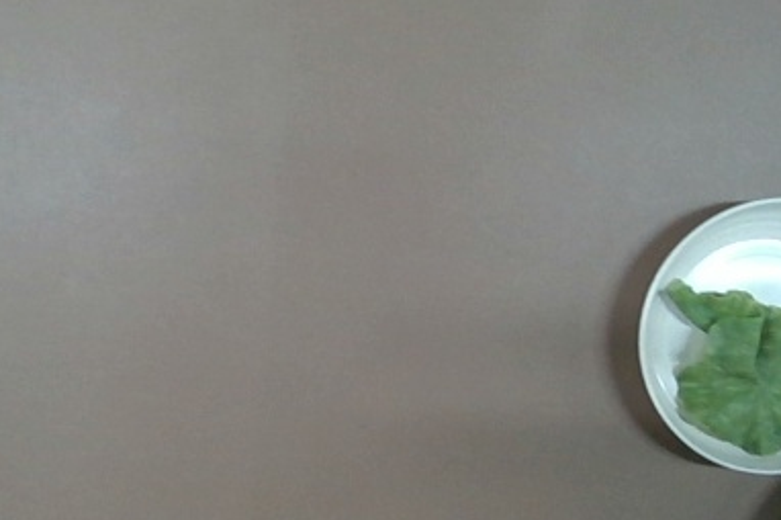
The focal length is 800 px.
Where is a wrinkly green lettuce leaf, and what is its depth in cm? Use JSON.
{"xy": [761, 387], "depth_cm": 56.8}
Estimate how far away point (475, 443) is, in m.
0.59
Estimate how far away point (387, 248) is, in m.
0.58
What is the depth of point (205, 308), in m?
0.58
